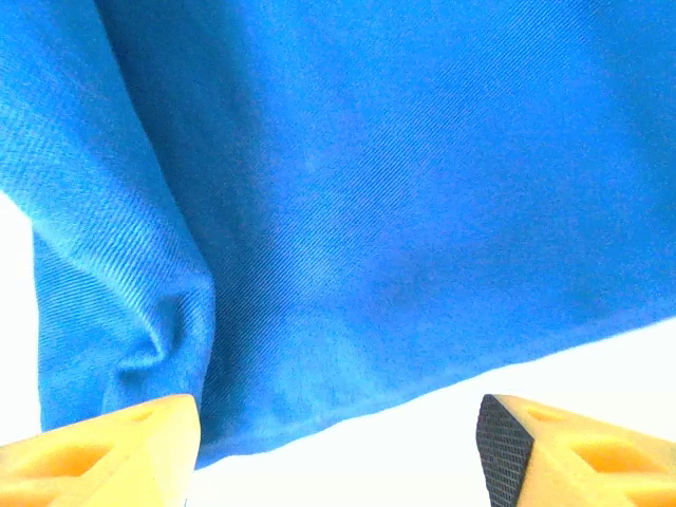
[request] I want to know how far the point at (470, 370) is from the camera. Answer in cm. Round it.
[reply] Approx. 18 cm
[request] Is the point at (343, 66) nearer to the camera than the point at (16, 350), or the other way round?
[reply] The point at (343, 66)
[request] What's the distance to the point at (306, 101) from the camera position in cm? Round it.
[reply] Approx. 17 cm
